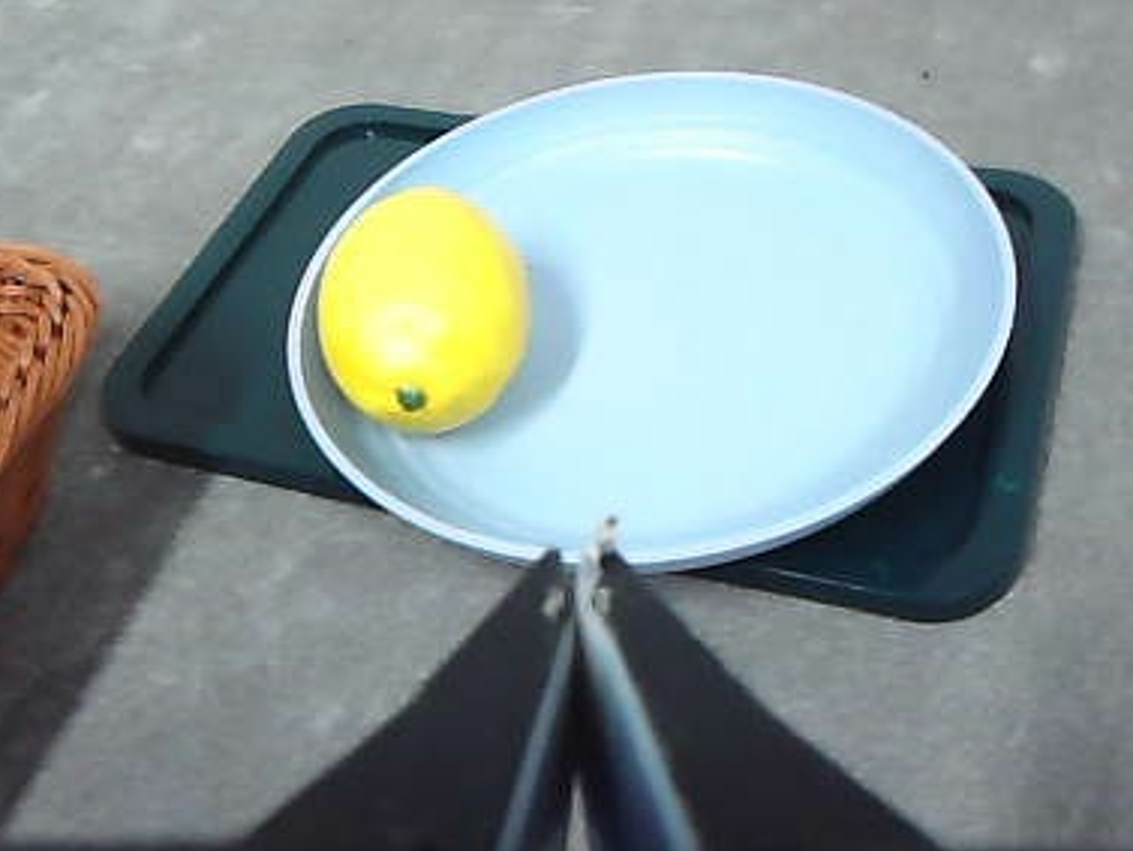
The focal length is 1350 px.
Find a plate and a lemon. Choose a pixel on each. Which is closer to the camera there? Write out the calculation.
Plate: at (773, 275), depth ≈ 39.5 cm
Lemon: at (425, 284), depth ≈ 34.4 cm
Depths: 34.4 < 39.5
Closer: lemon
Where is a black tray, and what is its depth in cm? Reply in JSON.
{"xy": [199, 386], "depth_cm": 40.9}
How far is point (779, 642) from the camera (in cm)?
32.4
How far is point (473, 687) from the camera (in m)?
0.099
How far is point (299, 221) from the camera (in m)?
0.461
